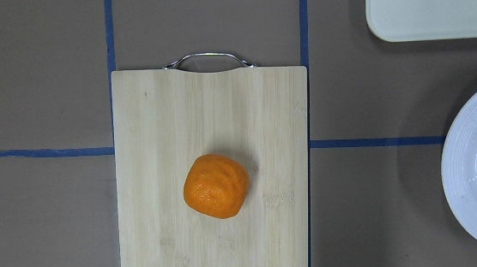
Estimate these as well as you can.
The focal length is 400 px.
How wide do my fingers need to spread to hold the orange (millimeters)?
70
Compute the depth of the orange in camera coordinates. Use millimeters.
430
